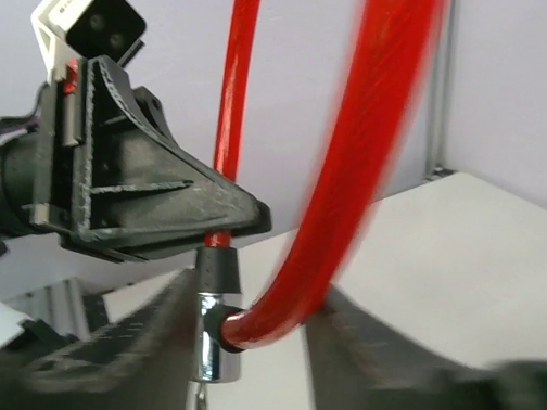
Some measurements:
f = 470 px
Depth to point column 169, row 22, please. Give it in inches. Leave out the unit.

25.6

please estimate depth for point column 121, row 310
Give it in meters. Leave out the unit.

0.659

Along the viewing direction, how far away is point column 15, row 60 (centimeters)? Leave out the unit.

58.2

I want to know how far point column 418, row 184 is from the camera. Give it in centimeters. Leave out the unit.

97.5

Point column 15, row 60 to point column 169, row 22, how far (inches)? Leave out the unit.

8.2

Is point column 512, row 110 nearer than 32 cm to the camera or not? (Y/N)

N.

